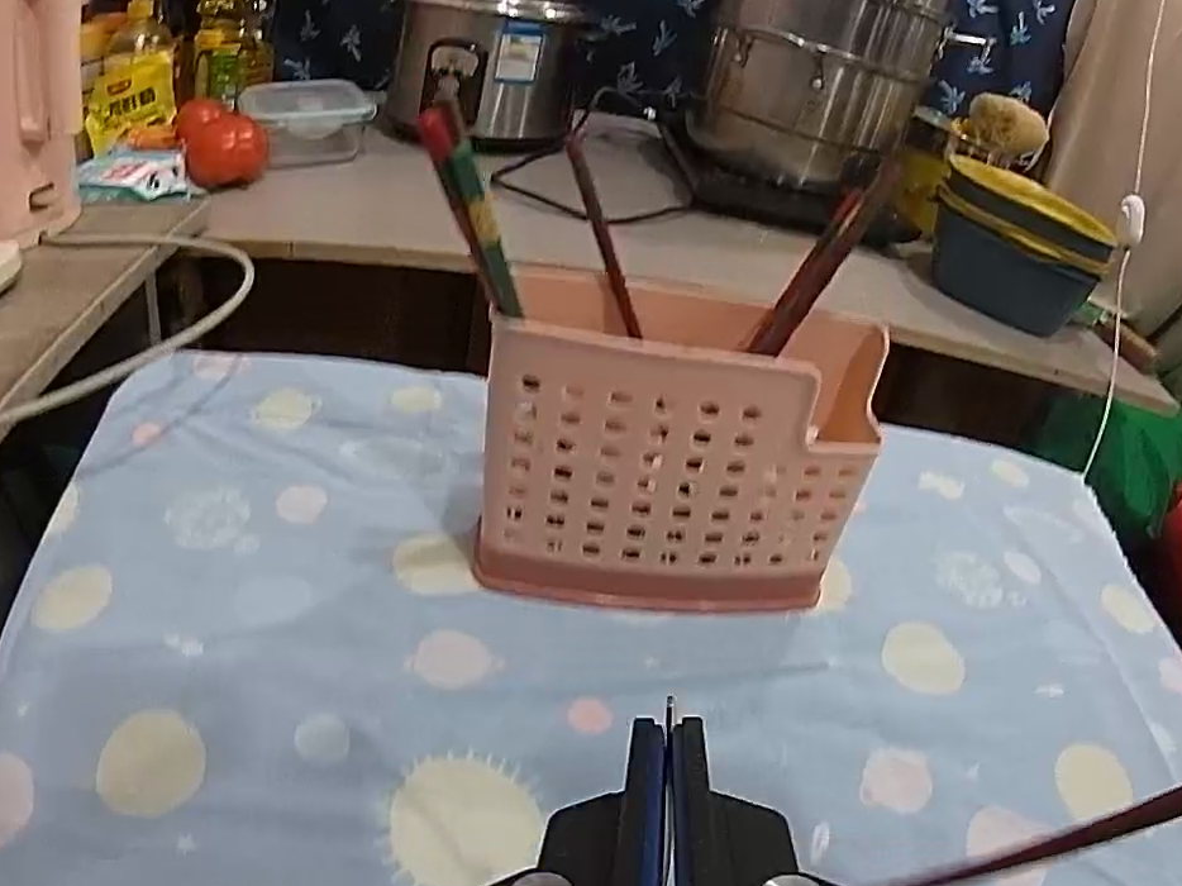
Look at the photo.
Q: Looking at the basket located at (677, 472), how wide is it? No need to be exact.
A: 18 centimetres
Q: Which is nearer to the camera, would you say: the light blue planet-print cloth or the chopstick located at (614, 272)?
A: the light blue planet-print cloth
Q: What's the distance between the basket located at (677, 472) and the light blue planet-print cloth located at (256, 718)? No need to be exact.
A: 22 centimetres
